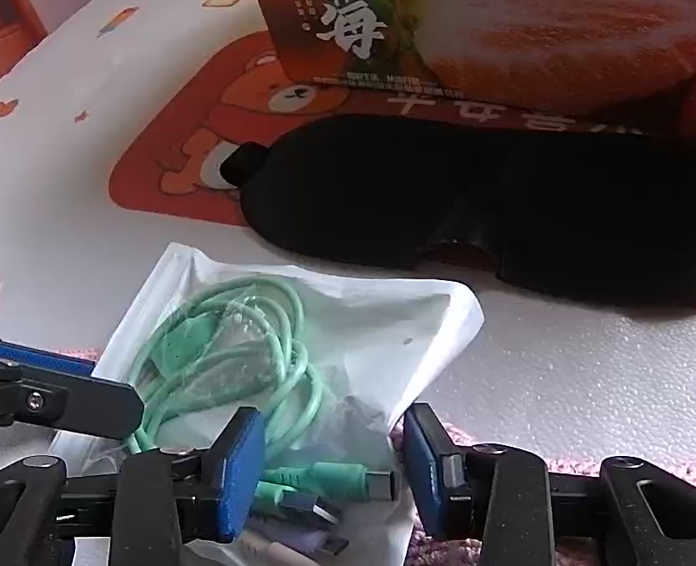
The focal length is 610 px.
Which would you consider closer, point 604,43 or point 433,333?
point 433,333

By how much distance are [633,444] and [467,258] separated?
9.8 cm

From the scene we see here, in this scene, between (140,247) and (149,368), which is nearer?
(149,368)

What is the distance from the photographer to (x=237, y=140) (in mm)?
332

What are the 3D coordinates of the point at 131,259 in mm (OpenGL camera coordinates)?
(-105, 11, -292)

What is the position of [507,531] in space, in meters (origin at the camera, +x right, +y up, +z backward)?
(0.020, -0.031, -0.073)

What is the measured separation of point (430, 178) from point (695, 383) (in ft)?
0.458

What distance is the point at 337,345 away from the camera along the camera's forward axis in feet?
0.552

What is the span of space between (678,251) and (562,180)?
5.9 centimetres

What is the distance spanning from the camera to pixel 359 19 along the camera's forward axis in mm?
294

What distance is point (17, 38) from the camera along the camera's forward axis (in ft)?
2.706

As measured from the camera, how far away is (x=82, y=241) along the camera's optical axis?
31.1 centimetres

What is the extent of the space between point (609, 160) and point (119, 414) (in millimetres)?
216

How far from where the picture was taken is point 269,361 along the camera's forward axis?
0.171 metres

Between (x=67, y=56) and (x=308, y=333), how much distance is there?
45.0 cm

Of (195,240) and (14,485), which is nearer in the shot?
(14,485)

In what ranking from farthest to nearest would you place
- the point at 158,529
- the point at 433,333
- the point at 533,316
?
the point at 533,316
the point at 433,333
the point at 158,529

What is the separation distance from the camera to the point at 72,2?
80.5 centimetres

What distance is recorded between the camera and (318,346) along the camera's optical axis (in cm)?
17.0

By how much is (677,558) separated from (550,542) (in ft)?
0.054

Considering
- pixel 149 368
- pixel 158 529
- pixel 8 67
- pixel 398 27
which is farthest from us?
pixel 8 67

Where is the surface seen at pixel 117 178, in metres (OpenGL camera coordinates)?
(-0.133, 0.060, -0.340)

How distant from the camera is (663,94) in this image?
0.242 metres
